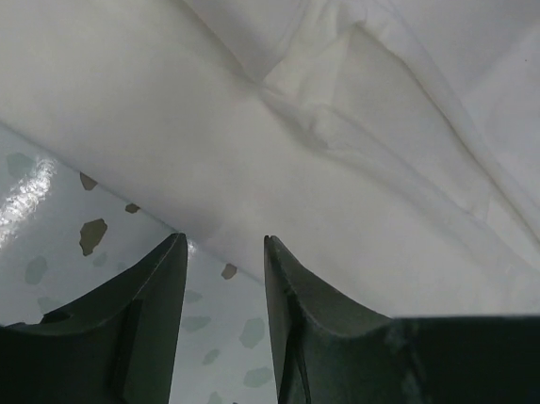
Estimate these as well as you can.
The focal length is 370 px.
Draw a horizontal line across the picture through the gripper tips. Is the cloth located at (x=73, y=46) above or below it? above
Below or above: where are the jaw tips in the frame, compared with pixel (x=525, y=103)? below
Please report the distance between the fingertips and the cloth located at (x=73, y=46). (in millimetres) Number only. 107
